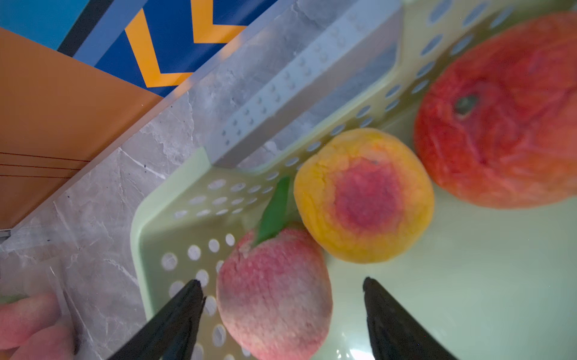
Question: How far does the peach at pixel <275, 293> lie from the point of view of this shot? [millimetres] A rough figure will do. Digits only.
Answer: 90

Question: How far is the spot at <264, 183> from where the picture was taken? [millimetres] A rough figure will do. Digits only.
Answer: 126

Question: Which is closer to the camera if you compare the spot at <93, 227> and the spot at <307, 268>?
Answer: spot at <307, 268>

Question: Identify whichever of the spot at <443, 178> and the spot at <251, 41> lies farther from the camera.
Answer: spot at <251, 41>

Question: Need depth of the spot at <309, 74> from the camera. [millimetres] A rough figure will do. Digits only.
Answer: 69

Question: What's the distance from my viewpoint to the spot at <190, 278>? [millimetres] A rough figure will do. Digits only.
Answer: 114

